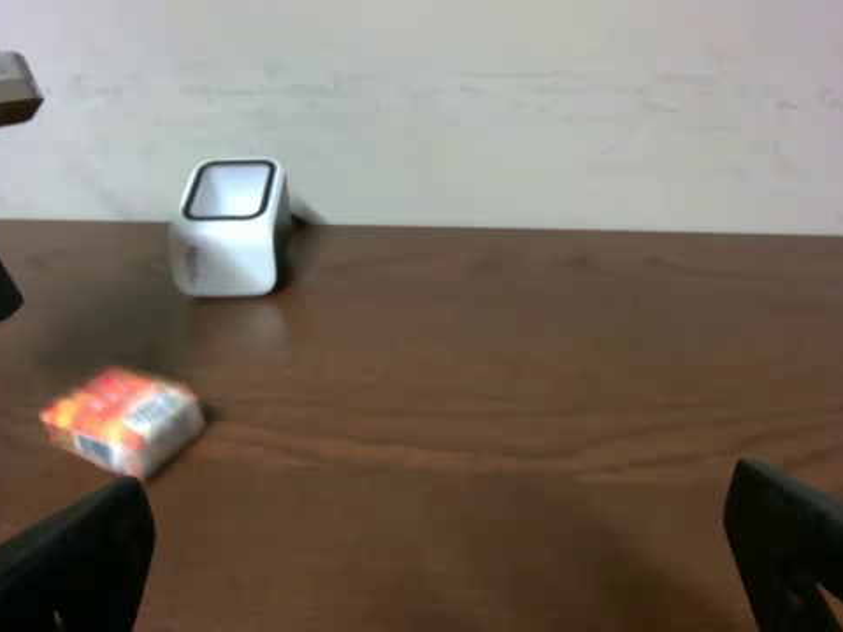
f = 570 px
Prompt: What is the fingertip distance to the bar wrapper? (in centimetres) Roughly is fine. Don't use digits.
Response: Twenty-seven centimetres.

